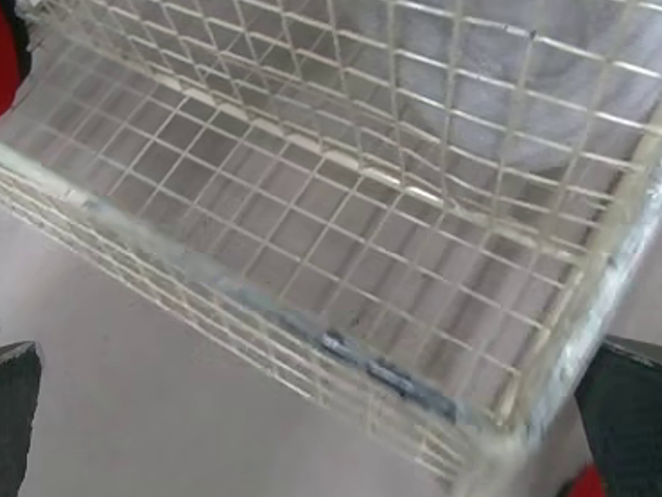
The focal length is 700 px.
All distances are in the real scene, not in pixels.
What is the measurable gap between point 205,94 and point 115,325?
0.090m

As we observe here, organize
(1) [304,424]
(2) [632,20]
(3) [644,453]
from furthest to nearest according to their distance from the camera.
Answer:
(1) [304,424]
(2) [632,20]
(3) [644,453]

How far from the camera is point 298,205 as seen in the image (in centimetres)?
22.3

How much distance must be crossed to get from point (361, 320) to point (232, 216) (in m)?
0.054

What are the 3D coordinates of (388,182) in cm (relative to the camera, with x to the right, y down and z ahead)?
(1.7, -2.1, 22.7)

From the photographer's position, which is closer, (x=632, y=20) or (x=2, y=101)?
(x=632, y=20)

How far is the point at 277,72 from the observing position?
0.239 m

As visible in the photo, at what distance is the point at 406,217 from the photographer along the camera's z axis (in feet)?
0.722

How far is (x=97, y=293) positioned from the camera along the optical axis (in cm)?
21.7

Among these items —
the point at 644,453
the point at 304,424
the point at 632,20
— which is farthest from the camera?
the point at 304,424

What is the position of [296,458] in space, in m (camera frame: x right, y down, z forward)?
(-0.010, 0.057, 0.189)

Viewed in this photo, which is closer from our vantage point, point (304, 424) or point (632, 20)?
point (632, 20)

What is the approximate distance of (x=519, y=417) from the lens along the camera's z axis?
9.7 centimetres

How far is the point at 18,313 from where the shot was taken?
215 millimetres

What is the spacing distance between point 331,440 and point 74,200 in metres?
0.100

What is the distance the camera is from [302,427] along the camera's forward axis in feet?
0.634

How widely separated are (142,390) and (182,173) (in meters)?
0.074

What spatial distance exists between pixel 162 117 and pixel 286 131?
0.045 m

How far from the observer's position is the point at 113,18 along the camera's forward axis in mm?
241

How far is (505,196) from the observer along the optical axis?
21.6cm

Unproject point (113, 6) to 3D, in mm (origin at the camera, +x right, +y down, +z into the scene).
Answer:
(-72, -80, 230)
